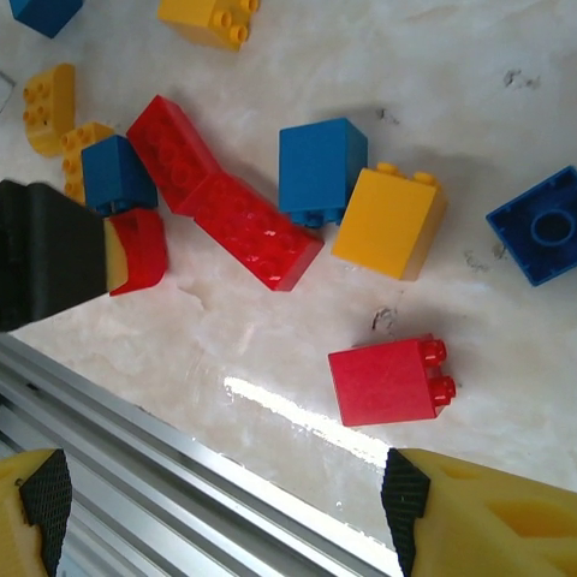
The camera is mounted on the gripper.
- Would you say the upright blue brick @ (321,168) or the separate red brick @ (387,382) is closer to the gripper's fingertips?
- The separate red brick
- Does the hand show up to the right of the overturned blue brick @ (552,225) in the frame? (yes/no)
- No
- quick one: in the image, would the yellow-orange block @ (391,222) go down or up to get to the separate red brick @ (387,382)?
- Down
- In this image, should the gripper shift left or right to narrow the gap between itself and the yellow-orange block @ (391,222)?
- Right
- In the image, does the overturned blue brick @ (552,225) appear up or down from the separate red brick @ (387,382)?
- Up
